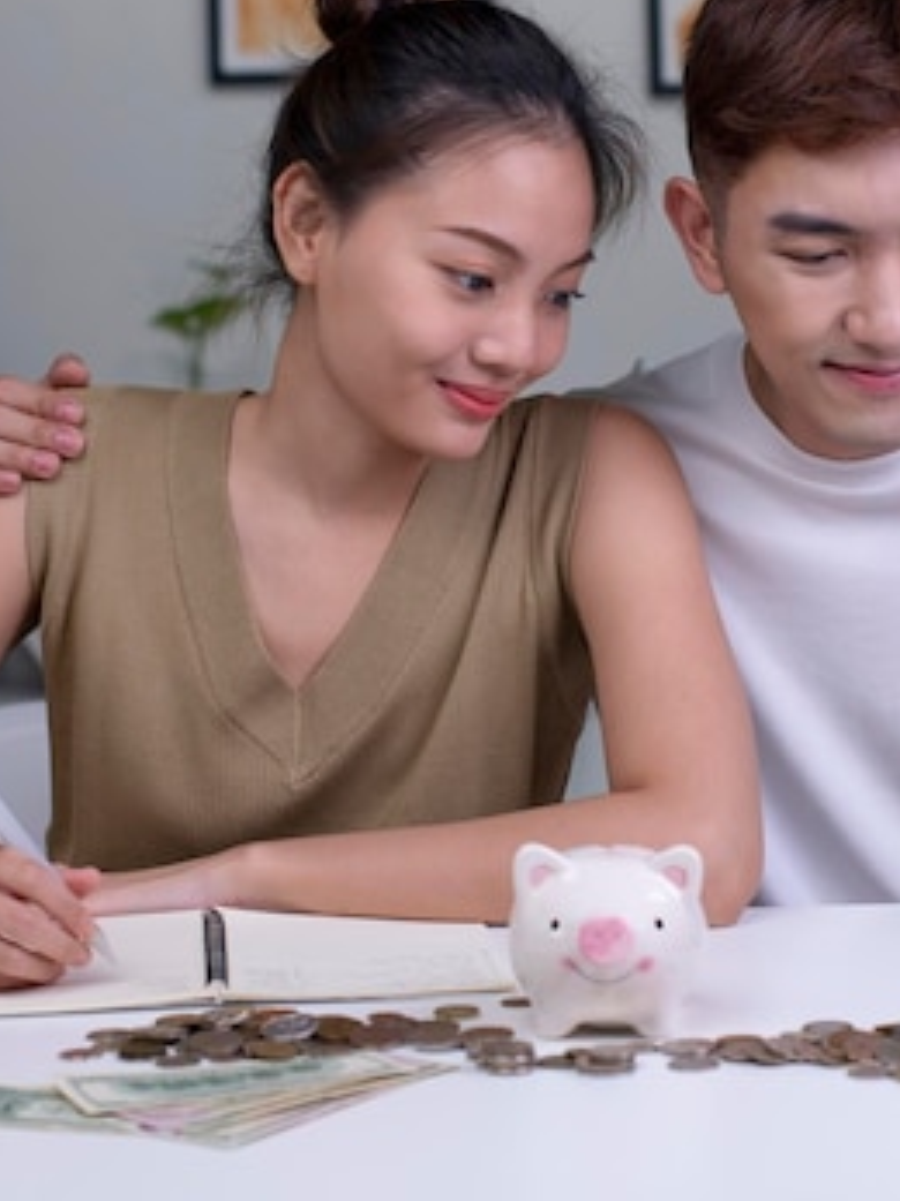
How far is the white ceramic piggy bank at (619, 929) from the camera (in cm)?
131.1
